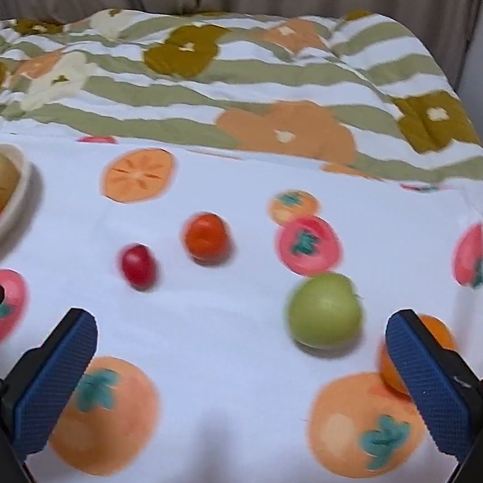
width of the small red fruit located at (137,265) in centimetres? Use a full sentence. A gripper closing on the small red fruit located at (137,265) needs an opening of about 3.1 cm.
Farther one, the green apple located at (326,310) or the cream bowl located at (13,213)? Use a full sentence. Of the green apple located at (326,310) and the cream bowl located at (13,213), the more distant from the viewpoint is the cream bowl.
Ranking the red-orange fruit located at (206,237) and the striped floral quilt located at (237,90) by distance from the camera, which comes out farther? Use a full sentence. Comparing how far the red-orange fruit located at (206,237) and the striped floral quilt located at (237,90) are from the camera, the farther is the striped floral quilt.
